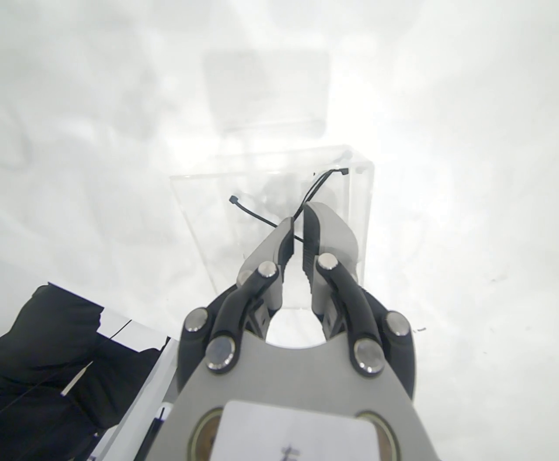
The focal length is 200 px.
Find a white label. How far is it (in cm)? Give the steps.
Pixel: (253, 431)
Opposite edges: (218, 430), (375, 430)
Apparent size = 375 − 218 = 157 px
Real size ≈ 3.6 cm
Depth = focal length × real size ÷ apparent size = 200 × 3.6 ÷ 157 = 4.6 cm
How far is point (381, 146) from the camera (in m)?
0.113
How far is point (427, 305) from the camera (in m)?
0.168
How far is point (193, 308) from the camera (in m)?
0.197
